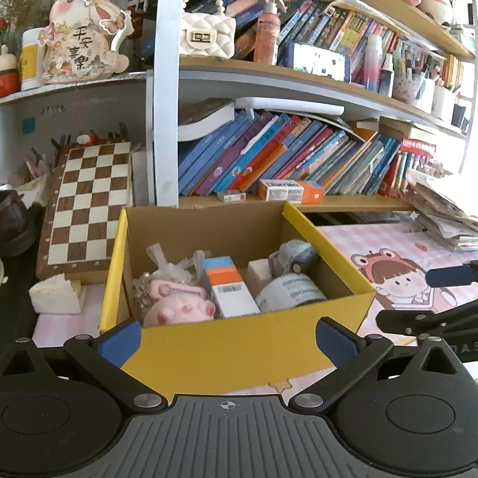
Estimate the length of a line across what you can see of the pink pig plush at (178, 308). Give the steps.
Physical size ~ 6.4 cm
Endpoints: (146, 312), (214, 305)
Size in the image = sqrt((214 - 146)**2 + (312 - 305)**2) = 68 px
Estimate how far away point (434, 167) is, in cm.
69.9
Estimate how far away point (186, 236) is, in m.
0.382
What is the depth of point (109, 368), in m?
0.073
